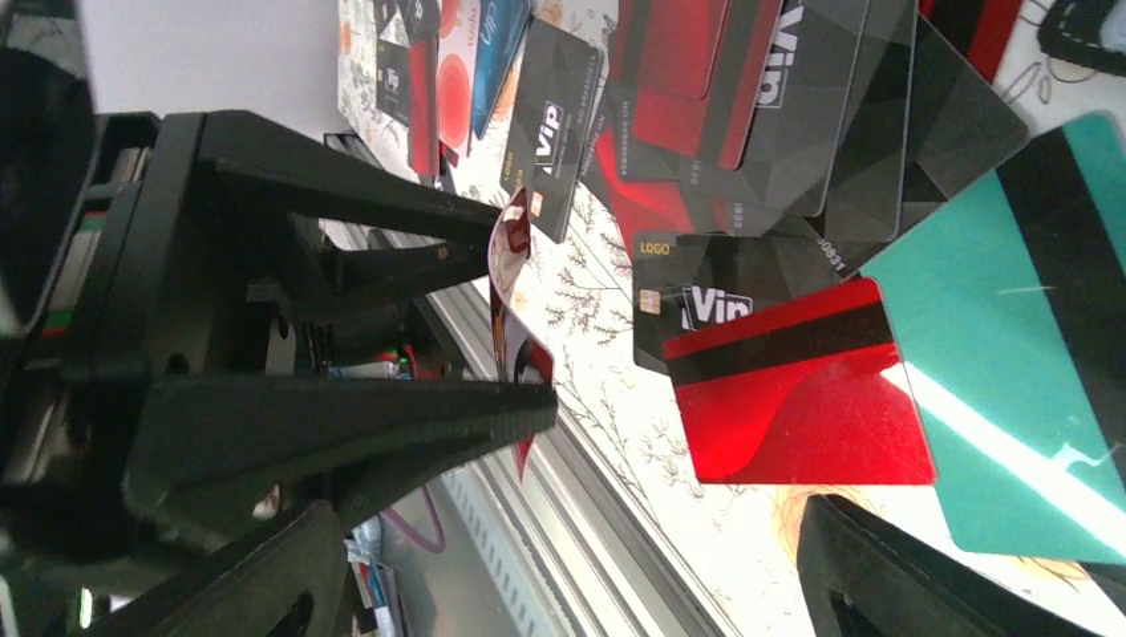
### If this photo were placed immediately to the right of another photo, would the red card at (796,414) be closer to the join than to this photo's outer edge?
No.

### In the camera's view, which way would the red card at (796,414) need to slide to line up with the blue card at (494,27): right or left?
Left.

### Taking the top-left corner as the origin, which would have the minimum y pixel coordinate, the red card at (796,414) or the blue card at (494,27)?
The blue card.

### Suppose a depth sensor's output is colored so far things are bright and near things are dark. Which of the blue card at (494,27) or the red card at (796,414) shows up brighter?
The blue card.

